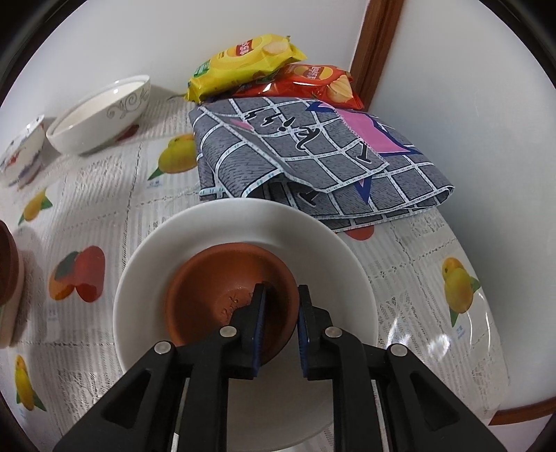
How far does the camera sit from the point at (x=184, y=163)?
I'd estimate 206 millimeters.

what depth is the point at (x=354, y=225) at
Its depth is about 182 millimeters.

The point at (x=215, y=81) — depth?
Close to 243 millimeters.

